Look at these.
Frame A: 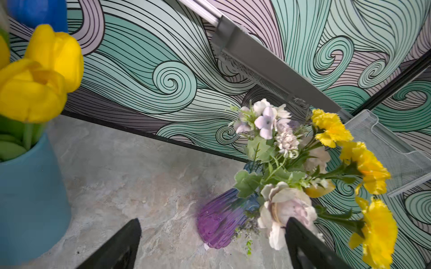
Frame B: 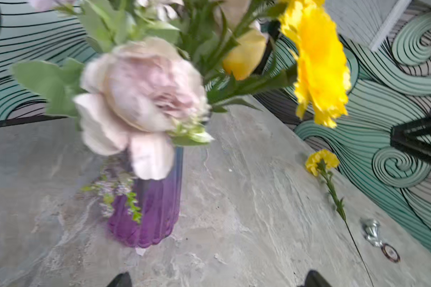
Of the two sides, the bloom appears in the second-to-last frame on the right.
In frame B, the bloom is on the left.
